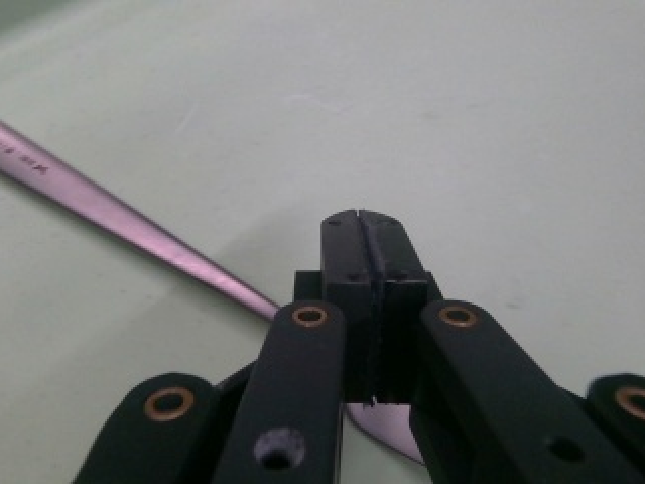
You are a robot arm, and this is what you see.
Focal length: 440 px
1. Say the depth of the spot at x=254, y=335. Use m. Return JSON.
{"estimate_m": 0.114}
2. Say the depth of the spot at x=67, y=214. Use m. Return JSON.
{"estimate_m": 0.115}
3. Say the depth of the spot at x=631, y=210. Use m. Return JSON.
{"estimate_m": 0.159}
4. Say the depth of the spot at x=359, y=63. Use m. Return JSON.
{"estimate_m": 0.160}
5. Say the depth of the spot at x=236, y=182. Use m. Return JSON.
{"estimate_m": 0.130}
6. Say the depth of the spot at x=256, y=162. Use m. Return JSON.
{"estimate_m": 0.134}
